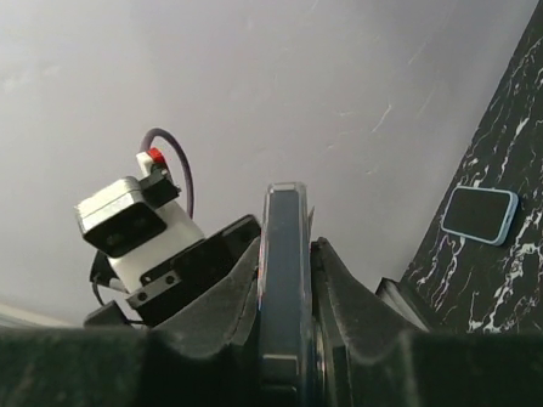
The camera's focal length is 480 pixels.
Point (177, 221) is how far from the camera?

31.1cm

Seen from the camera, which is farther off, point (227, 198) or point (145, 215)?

Point (227, 198)

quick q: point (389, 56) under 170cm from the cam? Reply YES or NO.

YES

